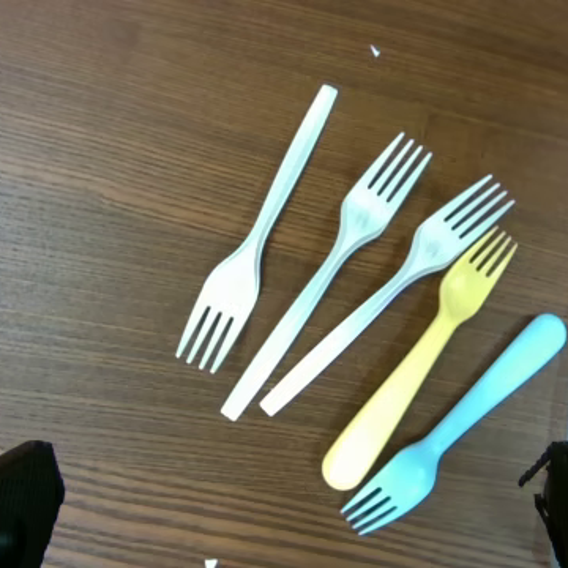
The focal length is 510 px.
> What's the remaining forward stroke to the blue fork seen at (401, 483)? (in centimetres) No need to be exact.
11 cm
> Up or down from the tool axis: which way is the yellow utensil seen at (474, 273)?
down
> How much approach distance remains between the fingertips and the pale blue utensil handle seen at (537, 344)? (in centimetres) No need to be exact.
16 cm
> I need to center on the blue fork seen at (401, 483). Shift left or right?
right
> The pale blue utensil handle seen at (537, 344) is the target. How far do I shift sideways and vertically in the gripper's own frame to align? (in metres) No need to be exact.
right by 0.13 m, down by 0.08 m
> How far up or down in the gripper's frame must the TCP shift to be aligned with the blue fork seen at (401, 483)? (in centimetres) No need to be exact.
down by 12 cm
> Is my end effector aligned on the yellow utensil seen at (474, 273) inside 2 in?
no
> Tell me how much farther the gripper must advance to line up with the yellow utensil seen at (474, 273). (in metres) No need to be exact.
0.18 m
